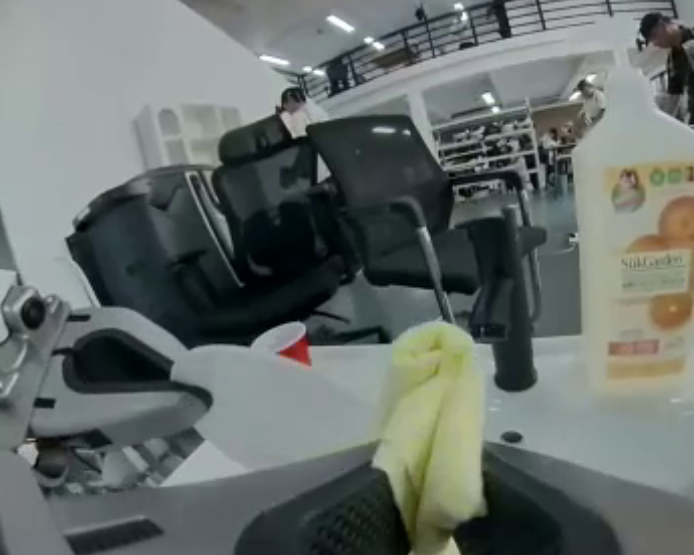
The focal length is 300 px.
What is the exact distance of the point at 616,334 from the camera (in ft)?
0.564

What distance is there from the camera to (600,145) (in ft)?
0.507

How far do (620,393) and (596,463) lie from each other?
0.068 metres

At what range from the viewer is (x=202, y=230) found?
1338 millimetres

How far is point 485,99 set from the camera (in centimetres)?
478.0

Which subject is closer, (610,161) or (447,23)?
(610,161)

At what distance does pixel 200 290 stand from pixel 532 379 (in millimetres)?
1195

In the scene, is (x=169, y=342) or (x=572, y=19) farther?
(x=572, y=19)

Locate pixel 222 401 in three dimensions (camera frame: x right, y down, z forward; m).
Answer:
(-0.074, 0.069, 0.170)

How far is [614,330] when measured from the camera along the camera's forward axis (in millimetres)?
172

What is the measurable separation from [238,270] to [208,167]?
51.5 cm

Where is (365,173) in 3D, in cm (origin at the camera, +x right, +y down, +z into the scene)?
(5.0, -34.6, 100.0)

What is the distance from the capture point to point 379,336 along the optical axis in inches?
53.64

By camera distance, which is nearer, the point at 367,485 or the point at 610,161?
the point at 367,485

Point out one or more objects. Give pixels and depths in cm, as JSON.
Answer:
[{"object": "bunched yellow cloth", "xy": [431, 437], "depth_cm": 8.0}]

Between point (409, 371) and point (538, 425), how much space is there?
0.211m

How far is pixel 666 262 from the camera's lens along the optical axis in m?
0.135

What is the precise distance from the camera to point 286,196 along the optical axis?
1.358m
